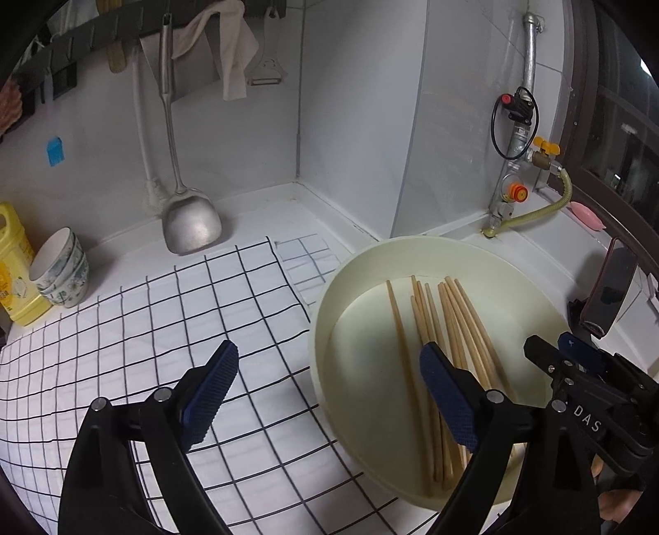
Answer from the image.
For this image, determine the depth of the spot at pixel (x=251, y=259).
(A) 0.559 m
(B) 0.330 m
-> B
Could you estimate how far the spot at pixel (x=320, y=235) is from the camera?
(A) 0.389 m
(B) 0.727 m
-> A
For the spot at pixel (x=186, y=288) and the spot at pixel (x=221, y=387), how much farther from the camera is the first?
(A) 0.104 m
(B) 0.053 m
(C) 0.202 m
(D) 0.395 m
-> C
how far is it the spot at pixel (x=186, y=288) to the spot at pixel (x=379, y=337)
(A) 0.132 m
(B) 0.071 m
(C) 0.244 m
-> C
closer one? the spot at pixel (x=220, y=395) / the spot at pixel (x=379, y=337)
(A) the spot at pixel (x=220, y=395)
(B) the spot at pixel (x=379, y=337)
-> A
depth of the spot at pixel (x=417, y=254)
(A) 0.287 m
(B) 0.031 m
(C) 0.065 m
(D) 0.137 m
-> A
